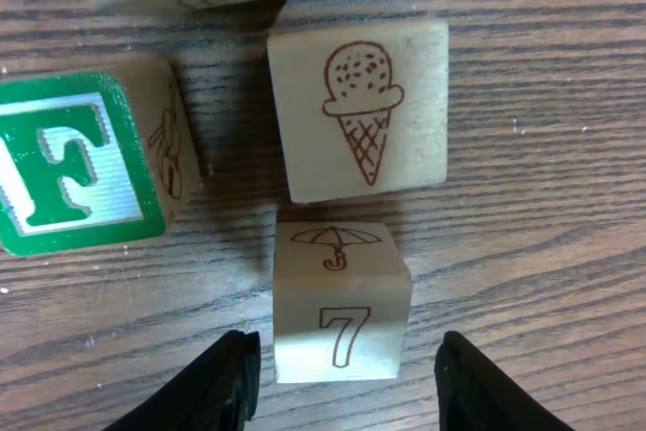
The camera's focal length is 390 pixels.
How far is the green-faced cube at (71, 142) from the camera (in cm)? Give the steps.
Real size ~ 3.0 cm
Edges: (62, 75), (87, 245)
Apparent size = sqrt((87 - 62)**2 + (245 - 75)**2) = 172 px
Distance from the camera = focal length * real size / apparent size = 390 * 3.0 / 172 = 6.8 cm
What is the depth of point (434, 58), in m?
0.065
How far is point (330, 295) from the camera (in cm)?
8.4
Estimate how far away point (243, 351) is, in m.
0.088
